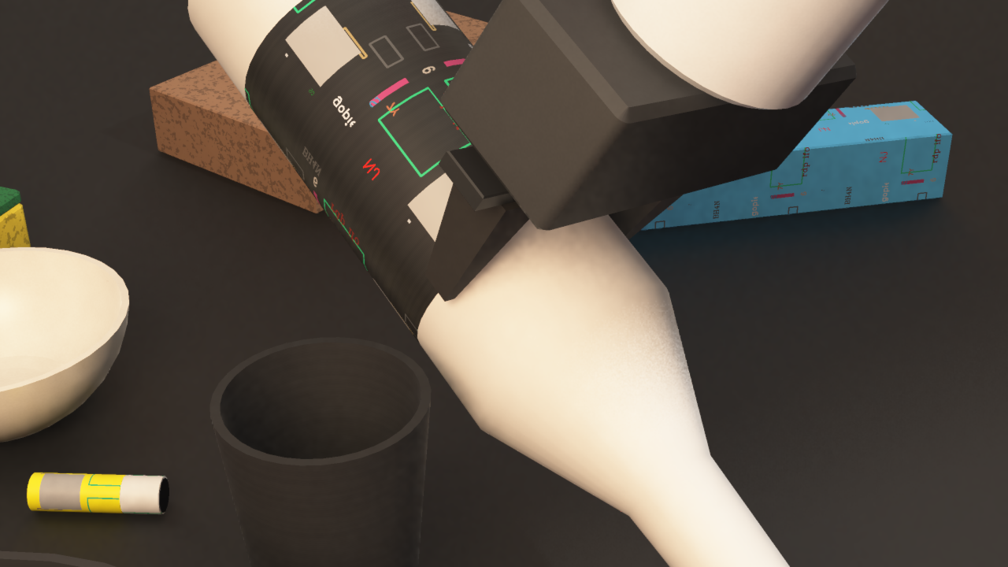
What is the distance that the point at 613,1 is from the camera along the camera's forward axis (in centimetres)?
39.6

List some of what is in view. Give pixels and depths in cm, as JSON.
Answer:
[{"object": "battery", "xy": [98, 493], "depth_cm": 54.3}]

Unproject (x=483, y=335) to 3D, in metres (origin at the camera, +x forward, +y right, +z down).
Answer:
(0.452, -0.006, 0.016)

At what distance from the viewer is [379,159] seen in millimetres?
472

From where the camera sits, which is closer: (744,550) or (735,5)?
(735,5)

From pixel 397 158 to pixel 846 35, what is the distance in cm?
15.1

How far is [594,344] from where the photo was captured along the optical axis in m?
0.444

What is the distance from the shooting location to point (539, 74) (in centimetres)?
38.5

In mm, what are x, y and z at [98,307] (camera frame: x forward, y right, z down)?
(627, -174, 10)

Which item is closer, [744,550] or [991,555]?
[744,550]

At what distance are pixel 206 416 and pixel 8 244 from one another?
0.521ft

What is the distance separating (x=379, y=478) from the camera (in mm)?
425

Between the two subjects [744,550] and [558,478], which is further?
[558,478]

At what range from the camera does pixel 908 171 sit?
0.747 metres

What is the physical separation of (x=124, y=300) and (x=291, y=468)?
0.699 ft

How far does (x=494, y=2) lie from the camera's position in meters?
1.015

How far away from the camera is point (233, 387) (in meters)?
0.451

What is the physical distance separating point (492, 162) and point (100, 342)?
0.773 feet
